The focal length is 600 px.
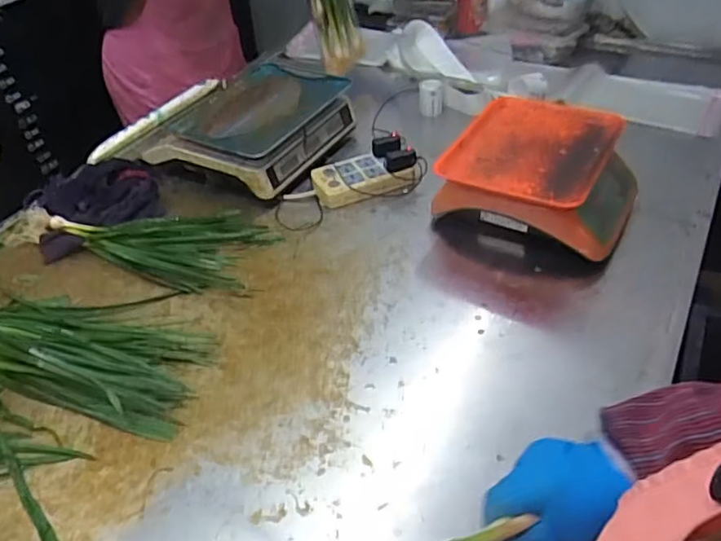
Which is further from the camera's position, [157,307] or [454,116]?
[454,116]

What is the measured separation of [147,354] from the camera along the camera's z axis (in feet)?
2.728

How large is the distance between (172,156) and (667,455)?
0.990 metres

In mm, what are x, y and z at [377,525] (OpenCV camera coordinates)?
(18, 275, 645)

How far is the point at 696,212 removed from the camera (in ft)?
3.340

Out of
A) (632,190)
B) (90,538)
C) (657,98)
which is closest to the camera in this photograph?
(90,538)

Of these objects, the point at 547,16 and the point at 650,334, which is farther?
the point at 547,16

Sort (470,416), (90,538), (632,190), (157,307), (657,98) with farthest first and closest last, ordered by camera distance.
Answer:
1. (657,98)
2. (632,190)
3. (157,307)
4. (470,416)
5. (90,538)

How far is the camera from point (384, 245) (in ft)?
3.338

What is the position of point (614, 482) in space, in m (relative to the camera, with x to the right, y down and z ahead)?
(0.184, 0.154, 0.433)

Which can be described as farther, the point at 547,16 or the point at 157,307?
the point at 547,16

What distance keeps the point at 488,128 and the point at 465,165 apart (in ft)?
0.426

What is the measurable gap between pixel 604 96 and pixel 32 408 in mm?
1226

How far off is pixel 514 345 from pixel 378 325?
19.2 cm

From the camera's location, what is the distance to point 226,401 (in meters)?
0.788

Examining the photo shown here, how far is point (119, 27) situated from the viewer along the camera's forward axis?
1.459 metres

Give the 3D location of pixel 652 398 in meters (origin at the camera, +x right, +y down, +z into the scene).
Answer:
(0.226, 0.099, 0.462)

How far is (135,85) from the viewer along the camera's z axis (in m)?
1.511

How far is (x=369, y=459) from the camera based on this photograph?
700mm

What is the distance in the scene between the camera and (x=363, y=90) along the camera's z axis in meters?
1.493

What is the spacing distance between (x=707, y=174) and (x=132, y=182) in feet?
3.474

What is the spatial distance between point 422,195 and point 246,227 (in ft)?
1.070

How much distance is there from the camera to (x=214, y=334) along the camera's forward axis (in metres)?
0.869
